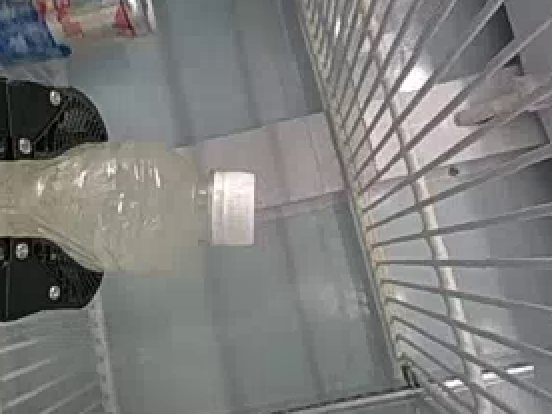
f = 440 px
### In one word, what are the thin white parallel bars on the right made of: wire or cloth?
Wire

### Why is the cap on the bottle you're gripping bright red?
The cap on that bottle is white, not red.

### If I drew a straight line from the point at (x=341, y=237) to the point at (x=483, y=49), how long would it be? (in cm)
24.4 centimeters.

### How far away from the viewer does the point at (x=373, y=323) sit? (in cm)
44.4 centimeters.

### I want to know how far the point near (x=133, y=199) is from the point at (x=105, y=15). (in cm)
21.6 centimeters.

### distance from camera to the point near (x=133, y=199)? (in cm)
14.8 centimeters.

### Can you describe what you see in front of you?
My black gripper is holding a clear plastic bottle with a white cap, filled with a pale, cloudy liquid. Beyond it is a pale grey-blue surface with white wire racks along the side. Part of a colourful blue and red item shows in the upper left corner.

